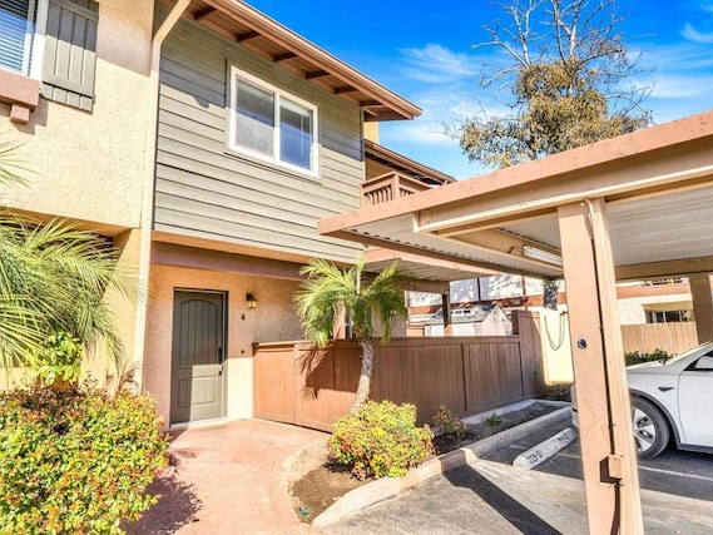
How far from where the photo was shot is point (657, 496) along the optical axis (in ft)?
14.2

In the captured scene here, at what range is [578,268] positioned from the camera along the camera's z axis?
3.20 metres

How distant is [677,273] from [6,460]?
885 centimetres

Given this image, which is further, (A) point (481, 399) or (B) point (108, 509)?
(A) point (481, 399)

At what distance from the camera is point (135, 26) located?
19.5 feet

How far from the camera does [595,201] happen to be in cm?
320

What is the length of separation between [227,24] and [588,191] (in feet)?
20.2

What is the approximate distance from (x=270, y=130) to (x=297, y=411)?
477cm

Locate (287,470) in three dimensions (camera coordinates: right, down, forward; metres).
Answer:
(-0.81, 2.38, 5.25)

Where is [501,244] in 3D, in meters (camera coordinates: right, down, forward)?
(1.73, -0.27, 5.29)

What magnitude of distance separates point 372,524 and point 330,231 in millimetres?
2856

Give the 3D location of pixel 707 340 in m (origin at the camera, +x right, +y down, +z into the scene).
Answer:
(6.60, 1.37, 8.35)

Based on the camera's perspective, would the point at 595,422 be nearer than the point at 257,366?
Yes

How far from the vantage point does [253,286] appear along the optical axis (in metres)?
8.74

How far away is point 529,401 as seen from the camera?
9505 mm

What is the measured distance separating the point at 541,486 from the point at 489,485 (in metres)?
0.54

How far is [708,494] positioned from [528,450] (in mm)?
1981

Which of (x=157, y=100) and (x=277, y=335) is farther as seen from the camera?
(x=277, y=335)

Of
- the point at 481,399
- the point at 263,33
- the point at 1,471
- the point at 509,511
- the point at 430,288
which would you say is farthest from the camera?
the point at 430,288

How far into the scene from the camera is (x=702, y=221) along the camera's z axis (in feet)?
14.6

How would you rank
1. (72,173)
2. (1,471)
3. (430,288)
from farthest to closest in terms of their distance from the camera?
(430,288) > (72,173) > (1,471)

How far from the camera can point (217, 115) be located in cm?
677

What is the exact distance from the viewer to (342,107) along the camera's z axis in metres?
8.79
